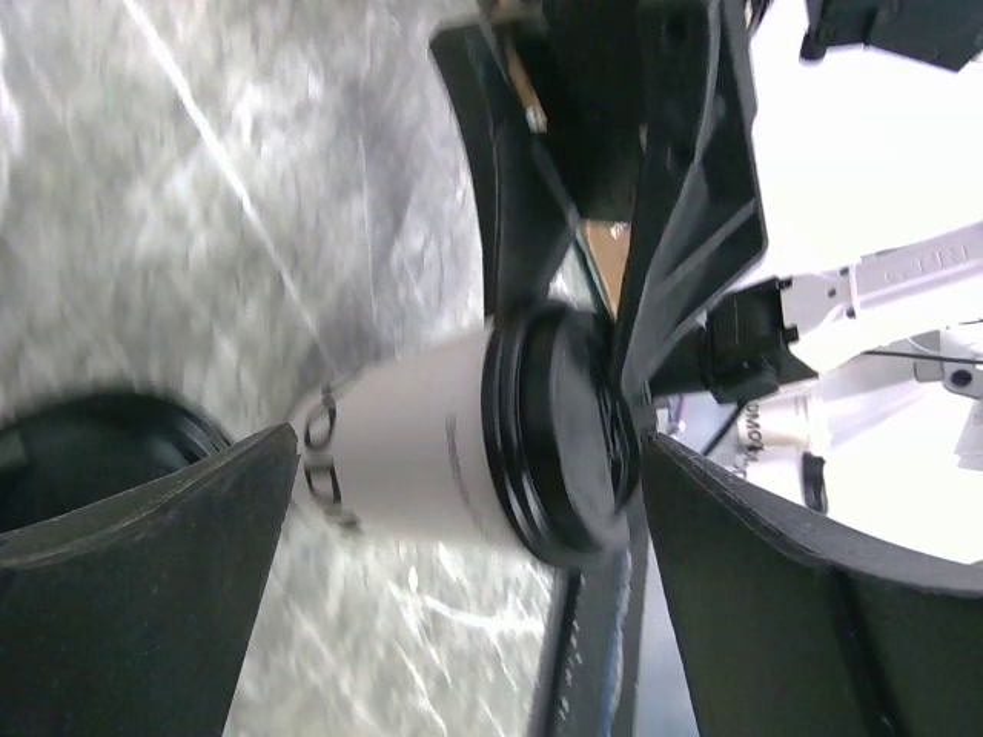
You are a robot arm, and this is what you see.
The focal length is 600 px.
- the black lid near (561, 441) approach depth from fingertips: 8 millimeters
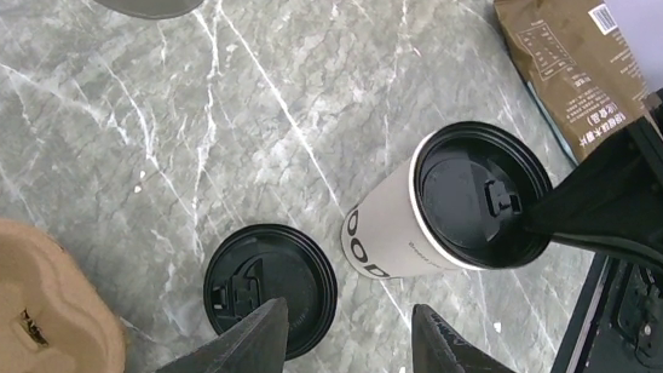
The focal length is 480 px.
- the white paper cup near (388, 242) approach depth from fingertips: 113 millimeters
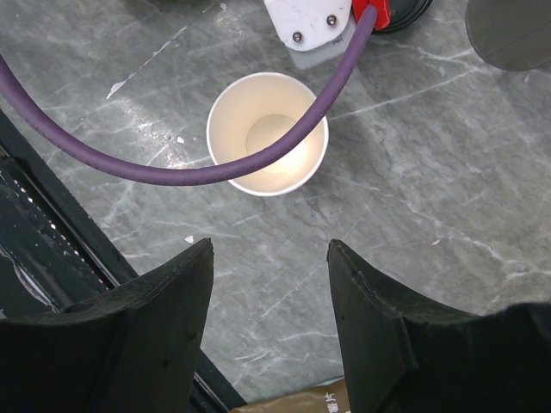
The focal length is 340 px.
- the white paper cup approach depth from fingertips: 182 millimeters
